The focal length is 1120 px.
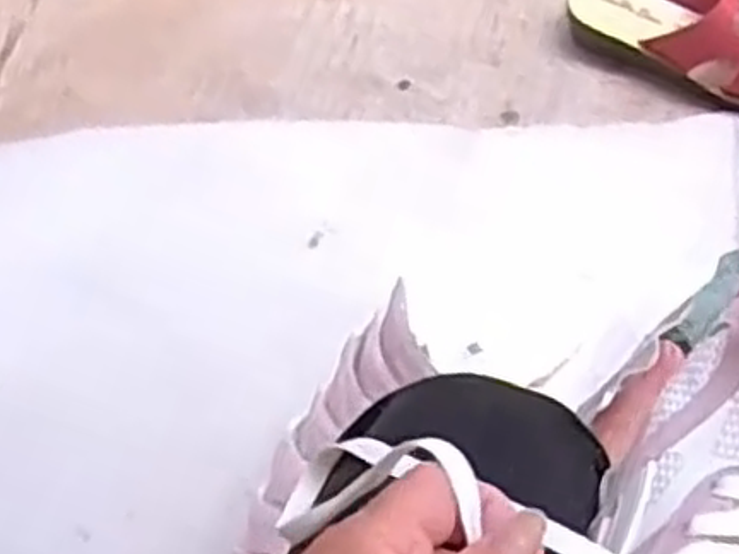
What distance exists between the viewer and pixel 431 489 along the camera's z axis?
1.034ft

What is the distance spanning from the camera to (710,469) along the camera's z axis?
359mm

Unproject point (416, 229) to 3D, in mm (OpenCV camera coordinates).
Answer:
(42, -37, 918)

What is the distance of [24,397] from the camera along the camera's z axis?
2.931 feet

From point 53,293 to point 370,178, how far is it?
26.4 cm

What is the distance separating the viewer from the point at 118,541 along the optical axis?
853mm

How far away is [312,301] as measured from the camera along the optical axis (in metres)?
0.905

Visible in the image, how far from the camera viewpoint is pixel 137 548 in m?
0.852

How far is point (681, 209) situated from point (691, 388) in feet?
1.654

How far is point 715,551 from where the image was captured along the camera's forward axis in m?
0.333

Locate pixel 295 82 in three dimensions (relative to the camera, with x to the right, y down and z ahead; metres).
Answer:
(-0.058, -0.165, 1.006)

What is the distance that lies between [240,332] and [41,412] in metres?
0.157

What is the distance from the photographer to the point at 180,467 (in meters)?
0.864

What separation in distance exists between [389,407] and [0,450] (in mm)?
555

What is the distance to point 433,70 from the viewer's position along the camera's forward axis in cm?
99.1

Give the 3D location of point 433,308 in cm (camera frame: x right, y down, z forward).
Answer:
(4.7, 2.3, 77.1)
